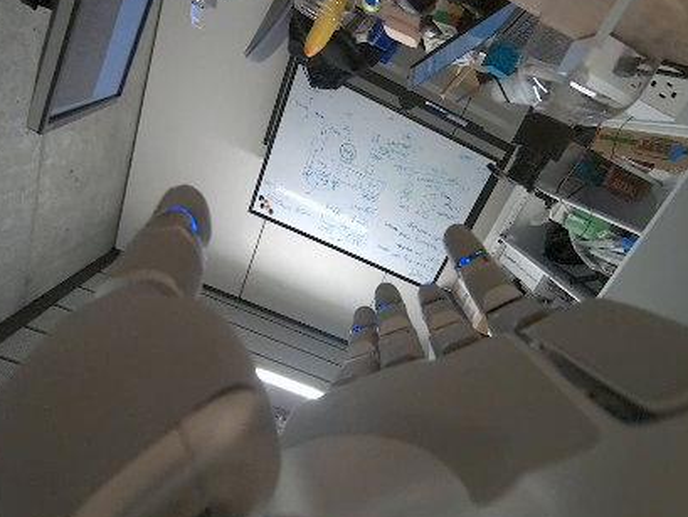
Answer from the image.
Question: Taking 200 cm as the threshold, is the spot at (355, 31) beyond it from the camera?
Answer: no

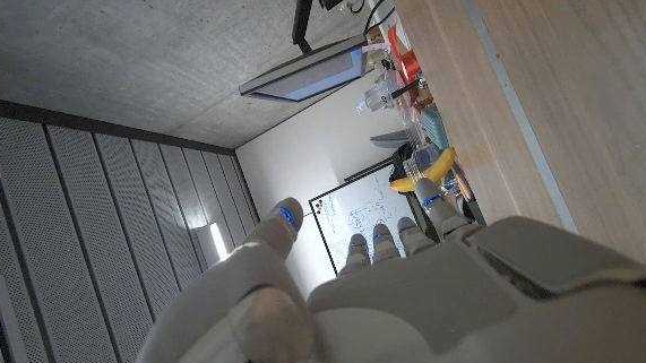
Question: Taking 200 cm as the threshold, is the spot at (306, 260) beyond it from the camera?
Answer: yes

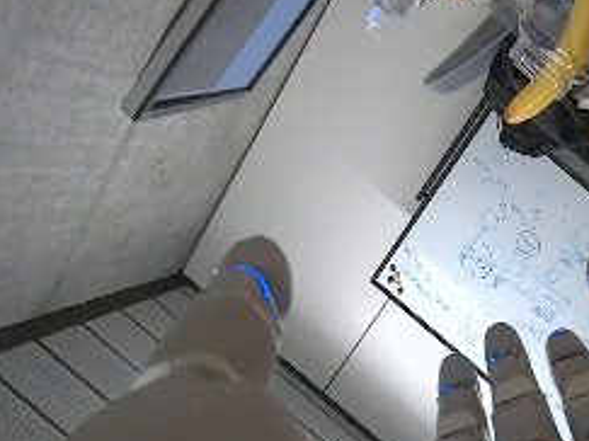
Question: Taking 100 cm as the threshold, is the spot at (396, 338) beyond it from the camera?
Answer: yes

